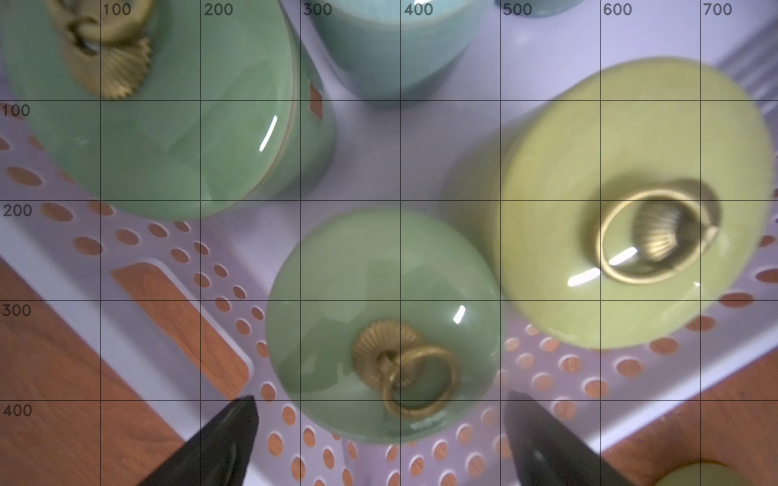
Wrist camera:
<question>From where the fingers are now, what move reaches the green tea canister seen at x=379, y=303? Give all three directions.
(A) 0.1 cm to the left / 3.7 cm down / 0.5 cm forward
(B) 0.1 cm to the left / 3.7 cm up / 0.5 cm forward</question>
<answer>(B) 0.1 cm to the left / 3.7 cm up / 0.5 cm forward</answer>
